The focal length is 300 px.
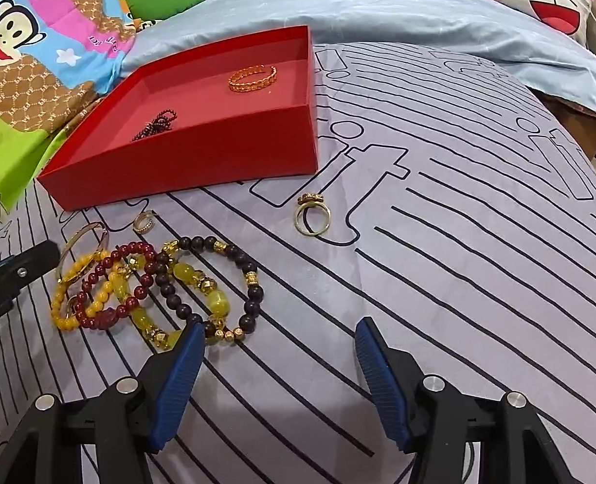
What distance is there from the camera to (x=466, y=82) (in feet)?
0.844

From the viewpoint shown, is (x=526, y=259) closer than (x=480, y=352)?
No

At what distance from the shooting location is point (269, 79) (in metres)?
0.291

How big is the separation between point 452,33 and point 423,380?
1.786 ft

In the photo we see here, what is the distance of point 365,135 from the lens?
0.701 feet

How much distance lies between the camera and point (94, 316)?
0.142m

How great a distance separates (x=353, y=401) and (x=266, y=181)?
0.144 meters

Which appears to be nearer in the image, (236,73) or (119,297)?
(119,297)

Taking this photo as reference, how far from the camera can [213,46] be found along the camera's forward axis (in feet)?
1.036

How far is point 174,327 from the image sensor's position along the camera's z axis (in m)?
0.145

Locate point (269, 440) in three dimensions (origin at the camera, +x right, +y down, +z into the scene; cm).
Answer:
(-1.1, 8.3, 10.6)

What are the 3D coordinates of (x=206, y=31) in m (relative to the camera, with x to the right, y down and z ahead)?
(-0.159, -0.385, 0.434)

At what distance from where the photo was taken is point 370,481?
0.293 ft

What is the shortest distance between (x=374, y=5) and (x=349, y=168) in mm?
477

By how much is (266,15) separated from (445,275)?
1.775ft

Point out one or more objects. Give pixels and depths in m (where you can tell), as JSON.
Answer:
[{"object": "ring", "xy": [312, 215]}, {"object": "dark bracelet", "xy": [183, 311]}, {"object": "cuff", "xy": [252, 79], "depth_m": 0.314}]

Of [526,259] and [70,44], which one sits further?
[70,44]

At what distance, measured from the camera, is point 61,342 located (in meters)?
0.146
